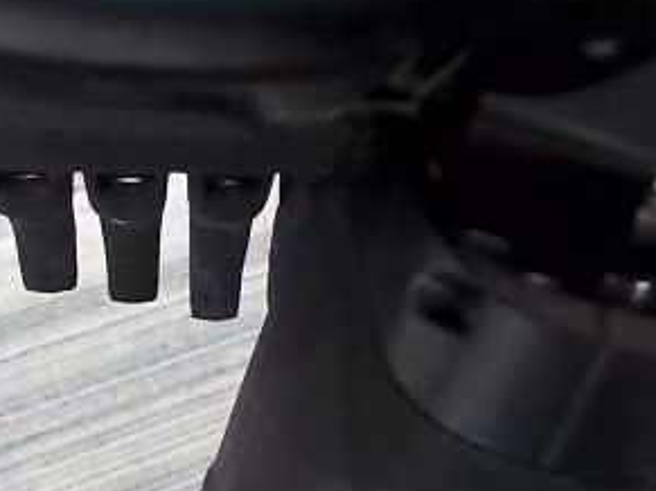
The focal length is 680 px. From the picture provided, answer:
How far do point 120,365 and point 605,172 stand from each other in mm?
596

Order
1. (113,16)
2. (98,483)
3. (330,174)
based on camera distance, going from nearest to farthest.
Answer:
(113,16)
(330,174)
(98,483)

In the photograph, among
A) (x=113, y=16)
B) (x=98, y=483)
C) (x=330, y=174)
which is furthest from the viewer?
(x=98, y=483)

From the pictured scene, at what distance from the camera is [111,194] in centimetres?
12.0

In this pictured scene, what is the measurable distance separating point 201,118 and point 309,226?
2.1 cm

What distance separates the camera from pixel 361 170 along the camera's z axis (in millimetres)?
67

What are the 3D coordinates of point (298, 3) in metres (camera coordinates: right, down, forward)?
(-0.002, -0.017, 0.049)

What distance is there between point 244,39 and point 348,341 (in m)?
0.03

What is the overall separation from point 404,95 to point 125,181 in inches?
2.80

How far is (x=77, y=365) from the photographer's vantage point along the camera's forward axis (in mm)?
594

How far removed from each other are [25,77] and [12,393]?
595mm

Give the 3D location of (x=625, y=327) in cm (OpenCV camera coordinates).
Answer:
(2.2, 0.6, 5.5)

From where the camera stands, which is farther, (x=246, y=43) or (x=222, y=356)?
(x=222, y=356)

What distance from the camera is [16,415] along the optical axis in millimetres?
561

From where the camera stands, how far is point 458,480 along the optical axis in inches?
2.44

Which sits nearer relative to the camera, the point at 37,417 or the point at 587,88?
the point at 587,88

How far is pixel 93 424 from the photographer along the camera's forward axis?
1.880 feet

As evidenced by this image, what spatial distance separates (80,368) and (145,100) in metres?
0.59

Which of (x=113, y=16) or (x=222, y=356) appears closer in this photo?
(x=113, y=16)

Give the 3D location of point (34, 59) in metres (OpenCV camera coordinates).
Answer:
(-0.022, -0.014, 0.051)

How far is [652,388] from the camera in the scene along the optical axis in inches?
2.22

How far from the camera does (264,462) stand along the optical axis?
8.7 centimetres

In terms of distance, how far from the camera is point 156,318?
633mm
